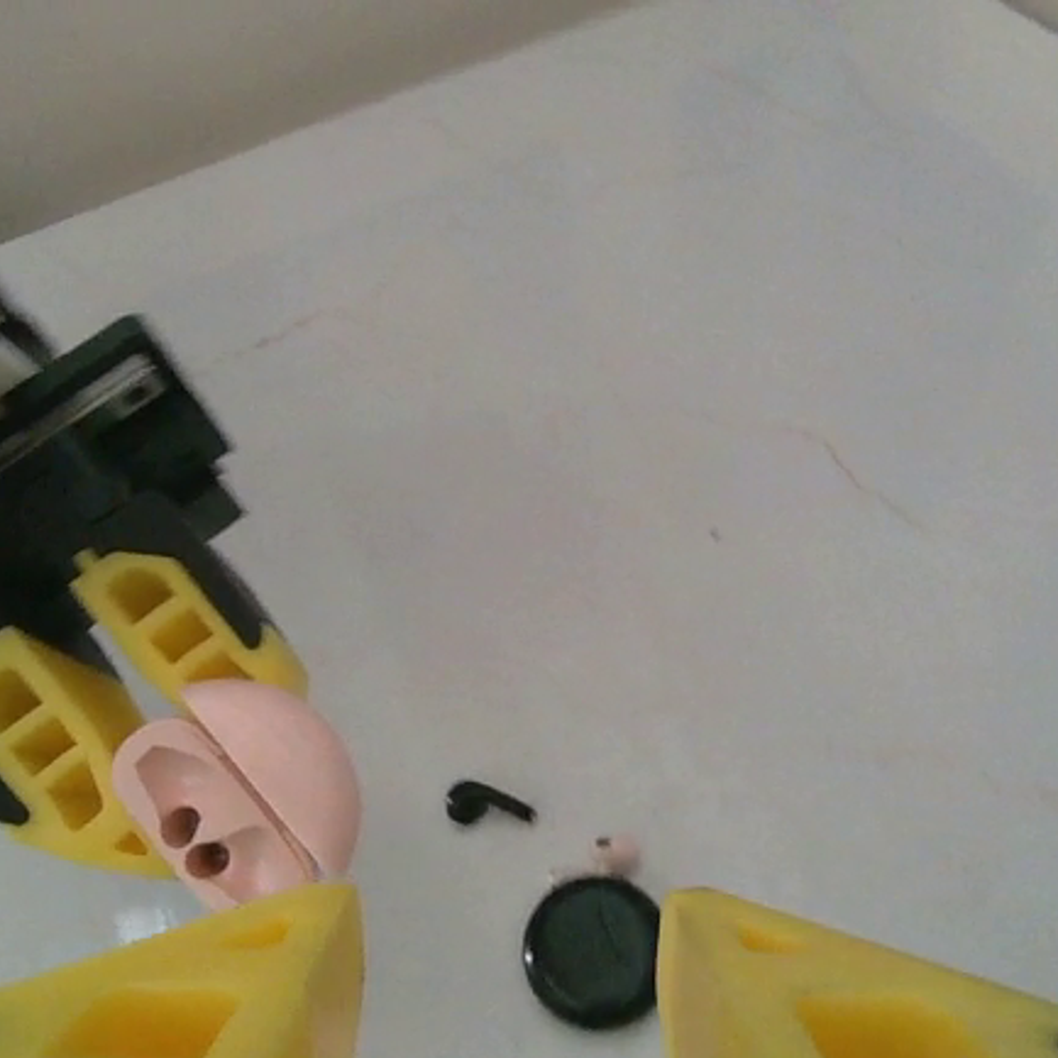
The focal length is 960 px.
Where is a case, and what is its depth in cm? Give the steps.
Pixel: (240, 809)
Endpoints: (169, 866), (328, 729)
Size in pixels = √((328 − 169)² + (866 − 729)²) = 210 px
Physical size ≈ 4.1 cm
Depth = focal length × physical size / size in pixels = 960 × 4.1 / 210 = 18.7 cm
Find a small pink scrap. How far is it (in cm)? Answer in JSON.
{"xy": [602, 856], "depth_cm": 33.6}
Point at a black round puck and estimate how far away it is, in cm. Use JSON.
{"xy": [594, 949], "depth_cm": 30.8}
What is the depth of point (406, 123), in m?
0.633
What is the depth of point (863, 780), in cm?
34.3
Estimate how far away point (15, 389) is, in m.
0.195
